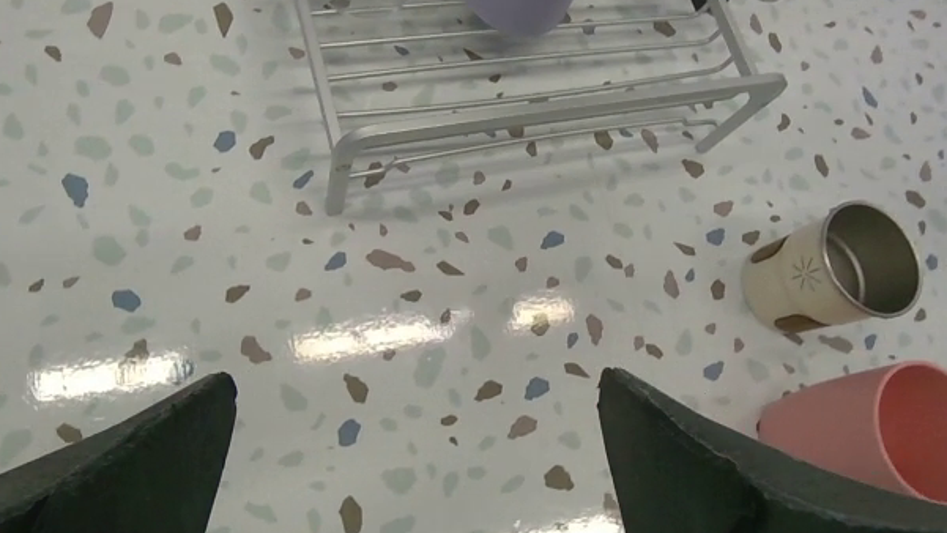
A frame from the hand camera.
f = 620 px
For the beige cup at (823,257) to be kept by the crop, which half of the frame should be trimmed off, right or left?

left

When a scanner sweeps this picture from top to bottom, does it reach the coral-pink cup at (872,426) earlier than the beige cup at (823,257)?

no

